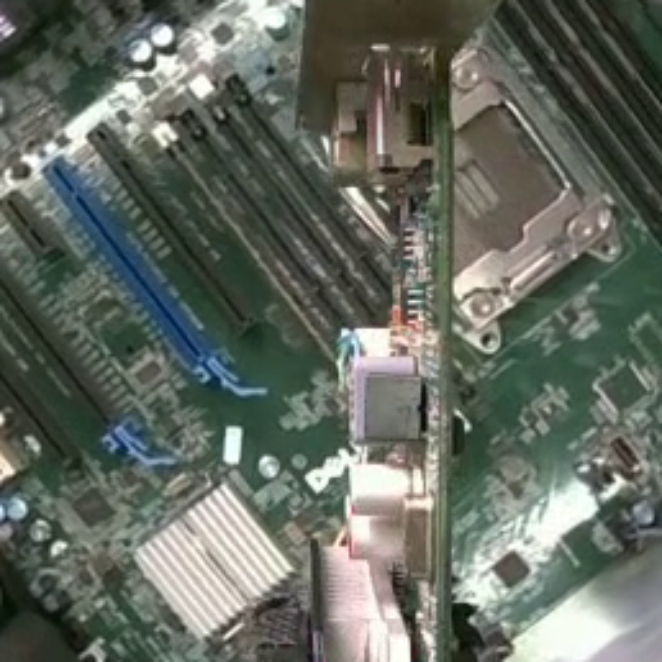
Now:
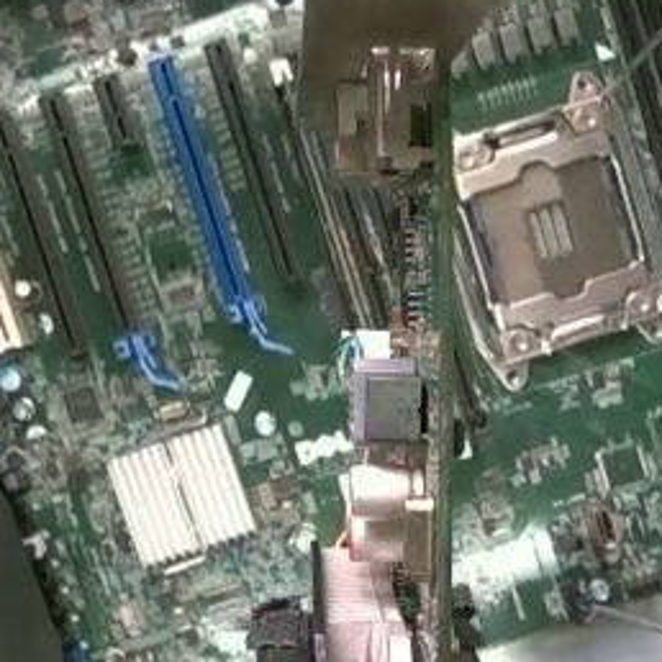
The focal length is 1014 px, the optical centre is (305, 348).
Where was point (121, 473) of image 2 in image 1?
[150, 559]
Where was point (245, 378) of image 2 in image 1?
[235, 430]
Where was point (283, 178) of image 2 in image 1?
[204, 231]
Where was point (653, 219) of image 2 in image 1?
[566, 146]
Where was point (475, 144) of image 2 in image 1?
hidden
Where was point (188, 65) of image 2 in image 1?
[79, 158]
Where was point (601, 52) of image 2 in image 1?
hidden
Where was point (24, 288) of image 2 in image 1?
out of view
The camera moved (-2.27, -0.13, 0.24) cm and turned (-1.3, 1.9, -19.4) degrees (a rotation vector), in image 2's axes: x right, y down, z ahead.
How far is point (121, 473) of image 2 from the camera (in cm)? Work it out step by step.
Same point in image 1: (150, 559)
Lens distortion: small
Without the rotation = (150, 559) rotated by (1.3, -1.9, 19.4) degrees = (59, 468)
Parallax in x = 59 − 121 = -62 px
Pixels from centre = 59 − 305 = -246 px
Depth = (focal length × move right − pixels from centre × move ahead) ÷ parallax = (1014 × (-2.27) − (-246) × 0.24) ÷ (-62) = (-2301.78 − (-59.04)) ÷ (-62) = -2242.74 ÷ (-62) = 36.2 cm
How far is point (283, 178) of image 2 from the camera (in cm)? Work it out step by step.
Same point in image 1: (204, 231)
Lens distortion: small
Without the rotation = (204, 231) rotated by (1.3, -1.9, 19.4) degrees = (219, 175)
Parallax in x = 219 − 283 = -64 px
Pixels from centre = 219 − 305 = -86 px
Depth = (focal length × move right − pixels from centre × move ahead) ÷ parallax = (1014 × (-2.27) − (-86) × 0.24) ÷ (-64) = (-2301.78 − (-20.64)) ÷ (-64) = -2281.14 ÷ (-64) = 35.6 cm
